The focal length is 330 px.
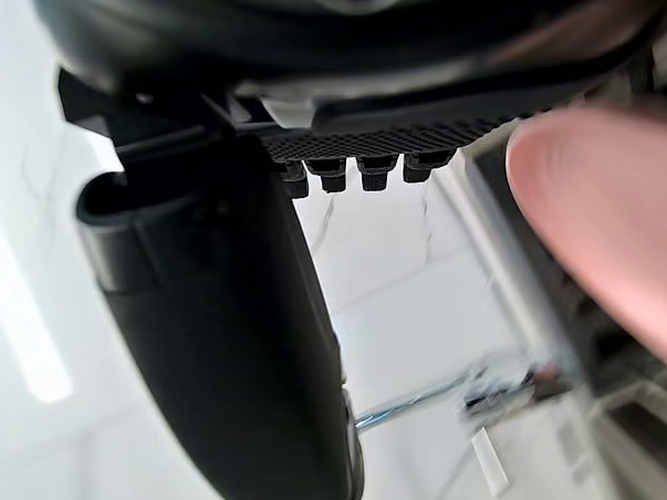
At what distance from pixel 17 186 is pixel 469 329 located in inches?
28.08

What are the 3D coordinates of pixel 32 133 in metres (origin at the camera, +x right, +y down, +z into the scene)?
(-0.466, -0.181, 0.531)

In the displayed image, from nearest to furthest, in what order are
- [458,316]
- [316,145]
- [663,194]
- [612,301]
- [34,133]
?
[316,145] < [663,194] < [612,301] < [458,316] < [34,133]

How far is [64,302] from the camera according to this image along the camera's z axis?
0.531 m

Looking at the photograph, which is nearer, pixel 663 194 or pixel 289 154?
pixel 289 154

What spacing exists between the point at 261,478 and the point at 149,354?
3.4 centimetres

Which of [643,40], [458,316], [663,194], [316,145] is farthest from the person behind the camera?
[458,316]

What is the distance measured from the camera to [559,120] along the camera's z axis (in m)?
0.165

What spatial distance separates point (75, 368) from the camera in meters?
0.531

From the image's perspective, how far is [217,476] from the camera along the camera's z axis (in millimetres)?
63

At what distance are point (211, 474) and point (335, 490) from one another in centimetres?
2.6

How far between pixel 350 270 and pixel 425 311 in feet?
0.367

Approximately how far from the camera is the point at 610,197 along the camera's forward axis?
7.07 inches

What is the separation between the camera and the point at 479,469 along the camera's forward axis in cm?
42.3

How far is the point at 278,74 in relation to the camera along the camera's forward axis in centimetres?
4.8

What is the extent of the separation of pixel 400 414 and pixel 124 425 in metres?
0.418

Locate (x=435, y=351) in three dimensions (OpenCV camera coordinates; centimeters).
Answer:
(13.1, 13.2, 42.7)

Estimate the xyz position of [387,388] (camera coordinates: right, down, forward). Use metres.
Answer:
(0.072, 0.187, 0.444)

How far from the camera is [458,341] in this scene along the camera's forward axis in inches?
16.49

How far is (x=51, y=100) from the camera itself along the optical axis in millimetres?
520

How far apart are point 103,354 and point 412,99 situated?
24.34 inches

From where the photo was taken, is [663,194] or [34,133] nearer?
[663,194]

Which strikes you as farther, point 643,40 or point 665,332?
point 665,332
